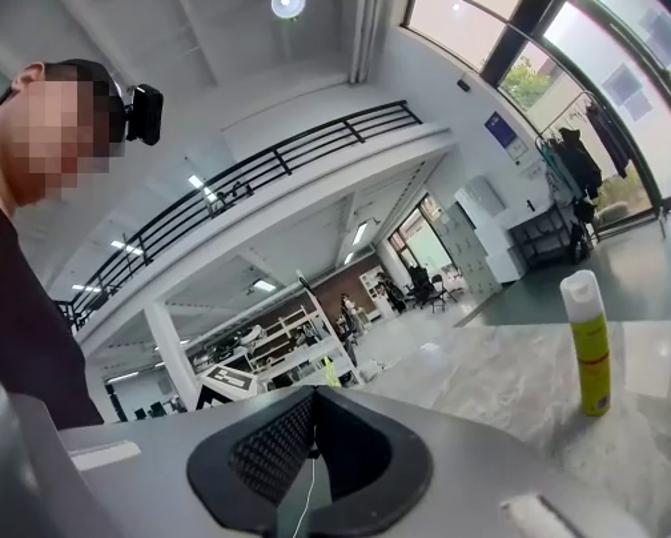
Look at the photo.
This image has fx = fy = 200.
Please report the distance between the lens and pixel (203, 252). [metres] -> 2.31 m.
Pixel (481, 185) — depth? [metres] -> 2.71 m.
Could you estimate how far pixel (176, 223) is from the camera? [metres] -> 2.73 m.
